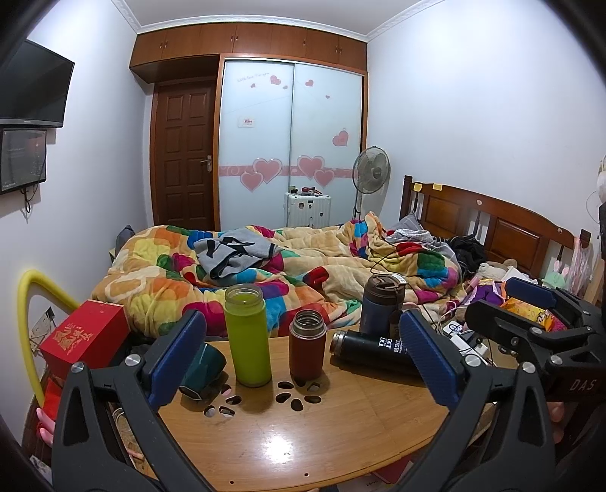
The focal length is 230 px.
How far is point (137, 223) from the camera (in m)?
2.157
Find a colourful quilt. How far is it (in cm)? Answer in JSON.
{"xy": [303, 265], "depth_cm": 92.5}
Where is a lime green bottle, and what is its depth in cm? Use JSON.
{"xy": [248, 334], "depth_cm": 30.4}
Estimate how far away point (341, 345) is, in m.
0.391
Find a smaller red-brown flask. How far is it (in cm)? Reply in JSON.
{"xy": [307, 344], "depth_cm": 33.2}
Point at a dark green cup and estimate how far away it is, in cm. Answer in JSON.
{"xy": [202, 366], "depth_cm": 30.5}
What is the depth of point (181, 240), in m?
1.055
